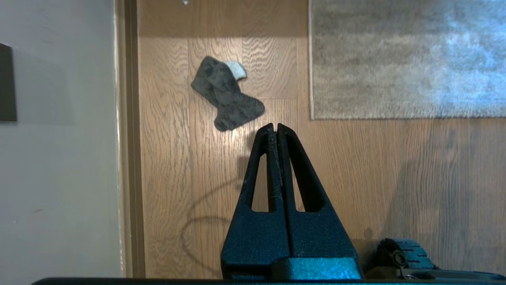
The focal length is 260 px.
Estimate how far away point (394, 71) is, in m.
0.60
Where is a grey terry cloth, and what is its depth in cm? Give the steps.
Pixel: (241, 108)
Endpoints: (197, 71), (246, 122)
Size in pixels = sqrt((246 - 197)^2 + (122 - 71)^2) = 71 px
True size ≈ 15.7 cm
Distance from the camera = focal length * true size / size in pixels = 260 * 15.7 / 71 = 57.5 cm
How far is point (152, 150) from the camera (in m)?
0.61
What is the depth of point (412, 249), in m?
0.53
